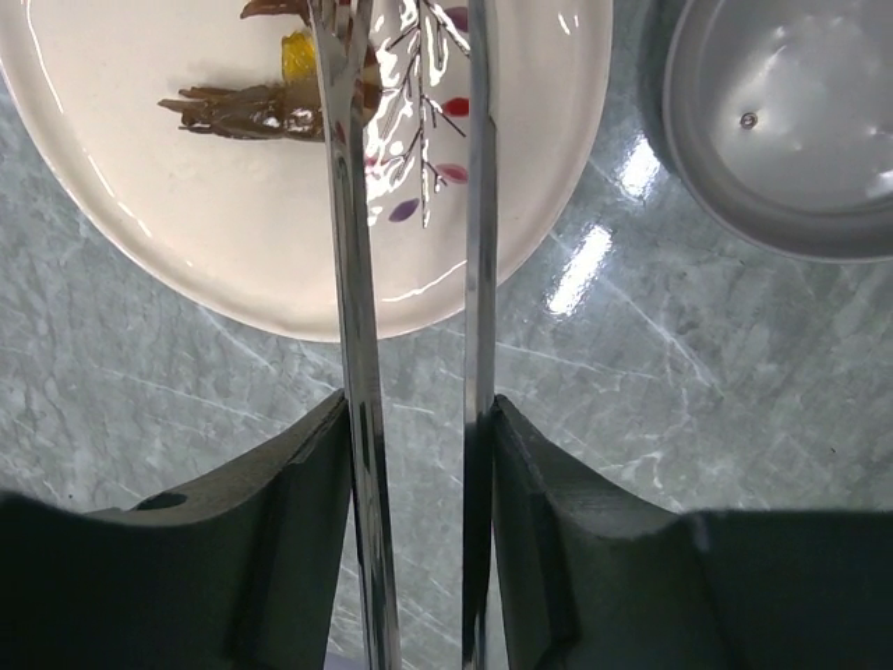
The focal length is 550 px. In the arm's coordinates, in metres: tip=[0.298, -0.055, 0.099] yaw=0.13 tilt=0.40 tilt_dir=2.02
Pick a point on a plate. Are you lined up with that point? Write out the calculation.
Plate: at (225, 217)
Where the gripper would land: (457, 288)
Offset right in the image ~ -0.094 m
Offset up in the image ~ 0.024 m
Image right, in the arm's axes = (cos(yaw), sin(yaw)) = (cos(0.13), sin(0.13)) = (0.992, 0.130)
Image up, in the arm's axes = (-sin(yaw), cos(yaw)) = (-0.130, 0.992)
Move = offset right * image right + offset up * image up = -0.094 * (0.992, 0.130) + 0.024 * (-0.130, 0.992) = (-0.096, 0.012) m
Target = tip + move = (0.298, -0.055) + (-0.096, 0.012) = (0.202, -0.043) m
Length of the move = sqrt((-0.096)**2 + 0.012**2) = 0.097 m
Lined up (within 0.02 m)? 0.097 >= 0.02, so no
